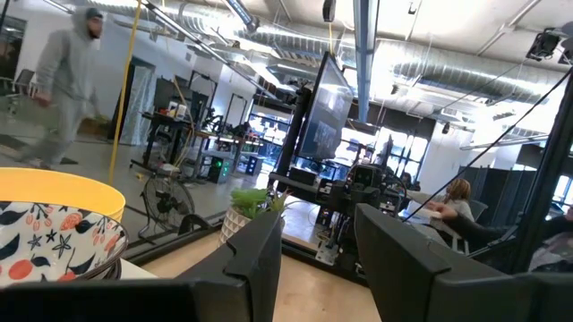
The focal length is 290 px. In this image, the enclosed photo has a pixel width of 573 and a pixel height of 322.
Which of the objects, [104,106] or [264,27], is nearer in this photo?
[264,27]

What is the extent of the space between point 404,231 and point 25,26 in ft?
19.790

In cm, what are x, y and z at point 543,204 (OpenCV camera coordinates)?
(55.6, 8.9, 62.8)

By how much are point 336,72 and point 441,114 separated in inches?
173.64

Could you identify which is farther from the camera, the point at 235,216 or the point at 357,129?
the point at 357,129

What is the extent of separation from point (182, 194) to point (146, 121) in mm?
2862

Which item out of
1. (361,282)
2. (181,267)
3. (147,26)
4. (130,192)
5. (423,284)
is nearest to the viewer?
(423,284)

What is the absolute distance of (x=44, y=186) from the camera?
0.270 metres

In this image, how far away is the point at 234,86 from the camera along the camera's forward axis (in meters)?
5.258

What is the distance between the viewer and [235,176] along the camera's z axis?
202.73 inches

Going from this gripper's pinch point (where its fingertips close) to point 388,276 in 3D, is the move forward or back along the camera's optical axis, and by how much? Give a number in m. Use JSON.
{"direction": "back", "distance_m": 0.031}

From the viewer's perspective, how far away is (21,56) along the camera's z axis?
4.250 m

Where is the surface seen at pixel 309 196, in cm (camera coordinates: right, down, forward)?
(7.5, 11.9, 106.8)

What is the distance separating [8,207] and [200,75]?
17.655 ft

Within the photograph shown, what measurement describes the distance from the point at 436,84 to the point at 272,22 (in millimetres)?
2422

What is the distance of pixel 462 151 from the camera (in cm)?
507.2

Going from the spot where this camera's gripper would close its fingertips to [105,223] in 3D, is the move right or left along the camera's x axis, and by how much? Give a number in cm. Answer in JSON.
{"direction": "left", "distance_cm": 11.2}

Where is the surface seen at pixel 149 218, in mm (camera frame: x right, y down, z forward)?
(-1217, 481, 2528)

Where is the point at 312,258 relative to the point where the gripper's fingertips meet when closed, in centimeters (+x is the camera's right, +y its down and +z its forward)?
(5.5, 23.7, 67.9)

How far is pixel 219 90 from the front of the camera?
17.185 feet

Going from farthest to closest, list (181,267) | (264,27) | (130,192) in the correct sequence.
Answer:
(264,27), (130,192), (181,267)

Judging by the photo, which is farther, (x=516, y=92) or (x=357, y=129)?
(x=357, y=129)

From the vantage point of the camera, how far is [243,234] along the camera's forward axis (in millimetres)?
80

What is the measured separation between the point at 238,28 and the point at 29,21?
3068 millimetres

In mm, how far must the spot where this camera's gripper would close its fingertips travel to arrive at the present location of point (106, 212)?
225

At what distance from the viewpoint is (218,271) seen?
0.061 metres

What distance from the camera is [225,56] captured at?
5.131 m
